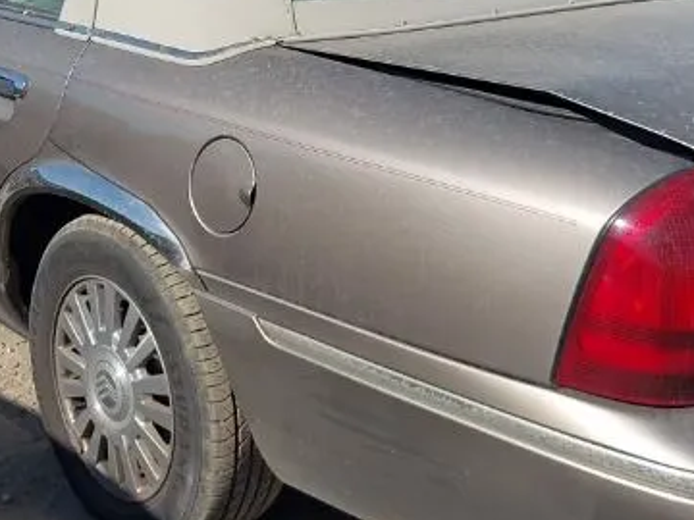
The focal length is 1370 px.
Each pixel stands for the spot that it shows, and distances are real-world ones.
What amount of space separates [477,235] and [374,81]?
0.43 m

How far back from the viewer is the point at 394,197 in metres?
2.23

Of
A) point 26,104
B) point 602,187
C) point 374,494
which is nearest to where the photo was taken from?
point 602,187

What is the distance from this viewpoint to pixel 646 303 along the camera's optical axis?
6.62 feet

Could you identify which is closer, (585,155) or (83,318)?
(585,155)

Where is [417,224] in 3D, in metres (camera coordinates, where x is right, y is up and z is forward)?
(0.11, 0.06, 2.19)

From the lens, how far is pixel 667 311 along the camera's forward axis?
2.02 m

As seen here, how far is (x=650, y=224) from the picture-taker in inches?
78.7

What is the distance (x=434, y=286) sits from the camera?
2184 mm

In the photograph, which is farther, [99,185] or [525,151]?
[99,185]

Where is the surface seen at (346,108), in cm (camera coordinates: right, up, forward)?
(0, 26, 237)

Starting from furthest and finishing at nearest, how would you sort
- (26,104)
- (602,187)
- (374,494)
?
(26,104) > (374,494) > (602,187)

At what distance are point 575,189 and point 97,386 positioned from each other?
55.1 inches

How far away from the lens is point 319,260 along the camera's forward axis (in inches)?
92.2

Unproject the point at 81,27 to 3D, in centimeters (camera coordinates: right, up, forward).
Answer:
(-58, 51, 298)

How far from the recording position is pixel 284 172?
2.40 metres

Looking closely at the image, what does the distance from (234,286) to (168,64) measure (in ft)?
1.67

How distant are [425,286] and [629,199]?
37cm

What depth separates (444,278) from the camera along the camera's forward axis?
2169 millimetres

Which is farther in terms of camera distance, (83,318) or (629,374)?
(83,318)

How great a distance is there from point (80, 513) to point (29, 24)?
45.0 inches

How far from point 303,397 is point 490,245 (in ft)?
1.76

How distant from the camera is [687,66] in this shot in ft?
7.89
